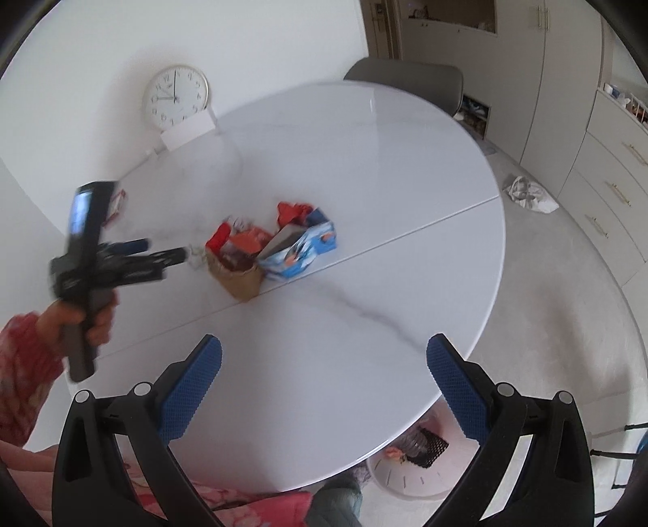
Given the spot at pixel (380,157) and the spot at pixel (476,204), the farther one from the lens is the spot at pixel (380,157).
Between the spot at pixel (417,185) and the spot at pixel (493,248), the one more in the foreground is the spot at pixel (493,248).
From the lens, the spot at pixel (282,465) is about 20.2 cm away.
